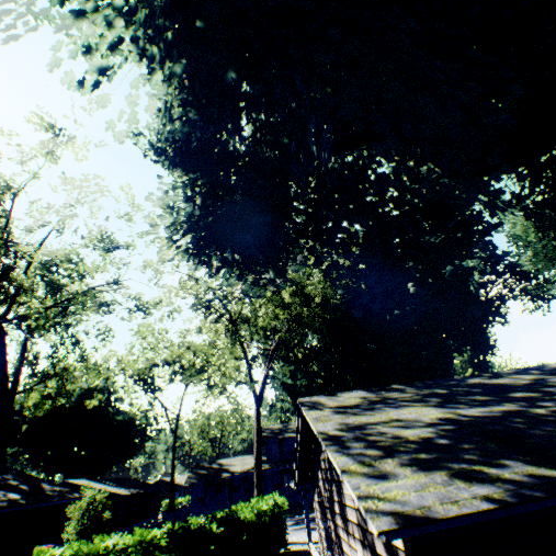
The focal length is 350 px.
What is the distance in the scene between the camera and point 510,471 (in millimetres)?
4305

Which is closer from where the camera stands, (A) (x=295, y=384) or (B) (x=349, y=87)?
(B) (x=349, y=87)

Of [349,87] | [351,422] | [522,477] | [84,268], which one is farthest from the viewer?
[84,268]

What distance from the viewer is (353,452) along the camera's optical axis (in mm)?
5664

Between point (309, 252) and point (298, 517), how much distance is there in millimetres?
34243

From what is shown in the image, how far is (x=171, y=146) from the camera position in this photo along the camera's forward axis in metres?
9.78

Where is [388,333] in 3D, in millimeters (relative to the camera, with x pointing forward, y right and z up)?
(40954, 13191, -6439)

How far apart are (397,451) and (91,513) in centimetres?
2858

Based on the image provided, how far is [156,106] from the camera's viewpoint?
8382 mm

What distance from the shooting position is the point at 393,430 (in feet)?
21.2

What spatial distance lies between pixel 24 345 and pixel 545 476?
2761 centimetres

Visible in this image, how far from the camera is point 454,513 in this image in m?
3.61

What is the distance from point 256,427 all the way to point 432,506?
87.6 ft

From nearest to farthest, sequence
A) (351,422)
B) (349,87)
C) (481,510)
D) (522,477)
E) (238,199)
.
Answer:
(481,510) < (522,477) < (349,87) < (351,422) < (238,199)

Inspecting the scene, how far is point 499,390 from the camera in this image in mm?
8269

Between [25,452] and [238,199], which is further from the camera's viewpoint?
[25,452]

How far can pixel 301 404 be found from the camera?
964 centimetres

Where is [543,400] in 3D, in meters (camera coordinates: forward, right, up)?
(7.00, 5.50, -2.51)

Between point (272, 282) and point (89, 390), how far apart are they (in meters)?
62.0

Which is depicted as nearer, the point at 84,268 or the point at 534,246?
the point at 84,268

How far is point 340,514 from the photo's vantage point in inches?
336

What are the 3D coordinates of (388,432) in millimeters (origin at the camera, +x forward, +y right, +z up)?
(6365, 2016, -2752)

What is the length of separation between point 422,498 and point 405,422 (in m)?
2.95
